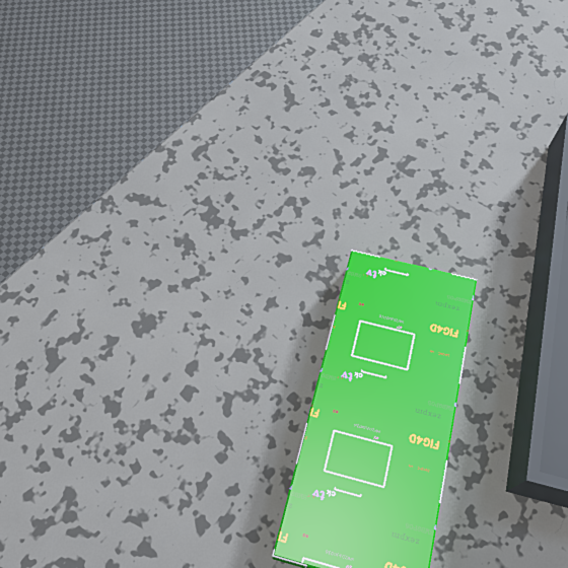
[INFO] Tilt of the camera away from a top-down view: 26 degrees
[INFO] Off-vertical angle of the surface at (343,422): 90 degrees
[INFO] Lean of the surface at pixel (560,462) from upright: 90 degrees
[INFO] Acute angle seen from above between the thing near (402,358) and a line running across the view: 75 degrees
